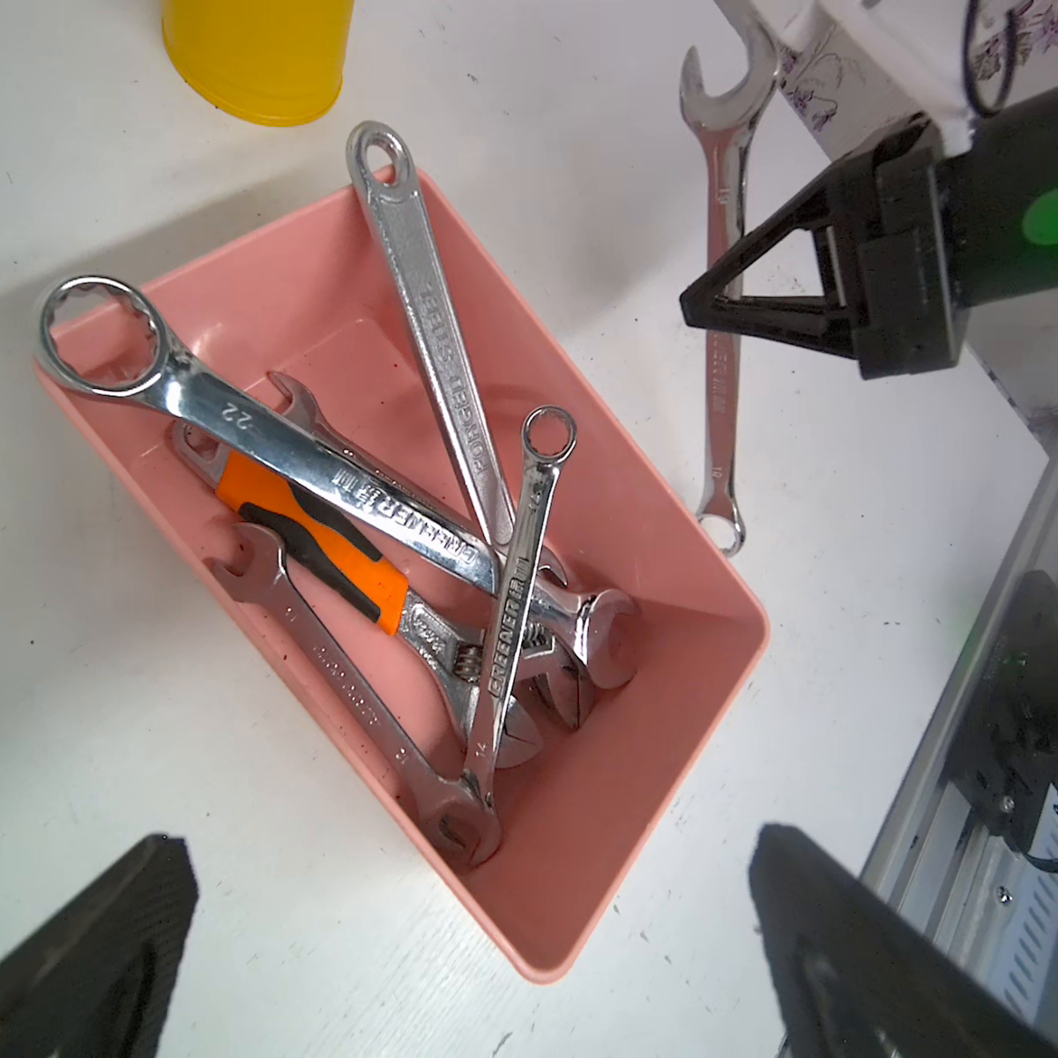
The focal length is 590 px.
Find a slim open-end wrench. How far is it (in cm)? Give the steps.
Position in the image: (460, 824)
Edges: (249, 560), (489, 854)
Size in the image = sqrt((489 - 249)^2 + (854 - 560)^2) = 380 px
Actual size ≈ 15.0 cm
Depth = focal length * actual size / size in the image = 590 * 15.0 / 380 = 23.3 cm
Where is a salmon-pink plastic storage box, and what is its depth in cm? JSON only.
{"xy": [289, 302], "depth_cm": 25.0}
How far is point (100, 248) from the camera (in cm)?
26.3
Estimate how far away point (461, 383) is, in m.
0.24
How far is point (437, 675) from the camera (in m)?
0.26
